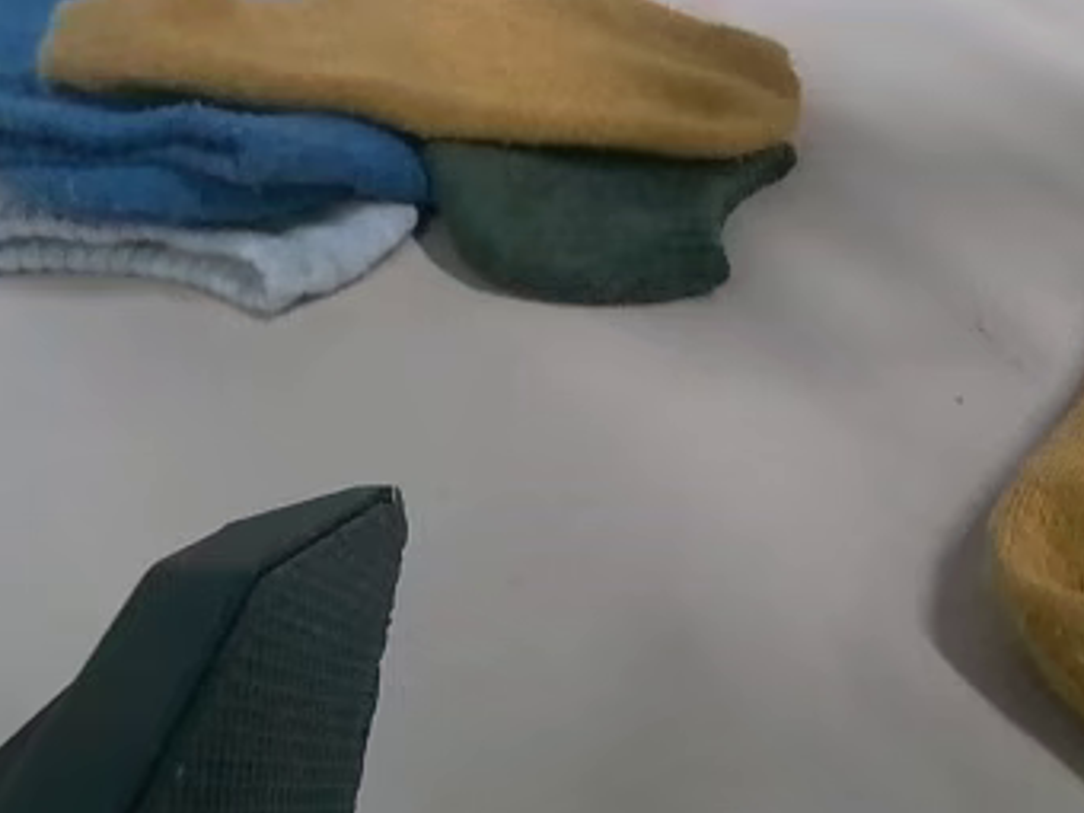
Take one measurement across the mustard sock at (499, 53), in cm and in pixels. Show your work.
Actual size ≈ 16.4 cm
Edge pixels: (54, 22), (795, 74)
Size in the image = √((795 − 54)² + (74 − 22)²) = 743 px
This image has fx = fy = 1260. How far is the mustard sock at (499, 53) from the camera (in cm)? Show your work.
Depth = focal length × actual size / size in the image = 1260 × 16.4 / 743 = 27.8 cm
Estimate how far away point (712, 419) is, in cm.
23.0
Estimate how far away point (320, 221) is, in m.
0.256
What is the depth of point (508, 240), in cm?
25.6
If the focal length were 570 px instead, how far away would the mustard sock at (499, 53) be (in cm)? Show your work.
Depth = focal length × actual size / size in the image = 570 × 16.4 / 743 = 12.6 cm
